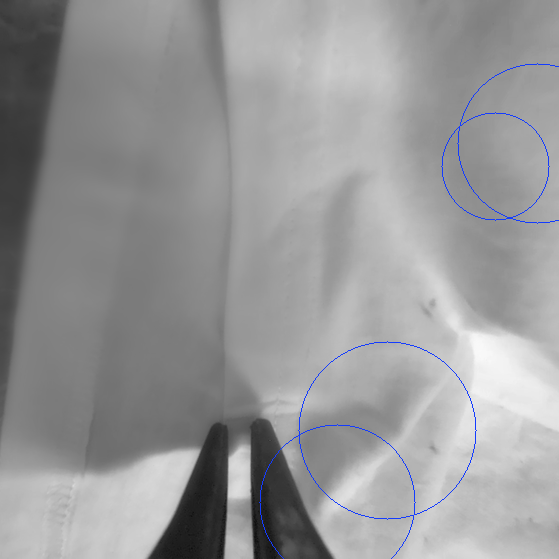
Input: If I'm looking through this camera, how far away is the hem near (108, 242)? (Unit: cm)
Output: 8.3 cm.
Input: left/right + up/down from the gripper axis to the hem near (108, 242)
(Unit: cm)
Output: 3.4 cm left, then 5.6 cm up.
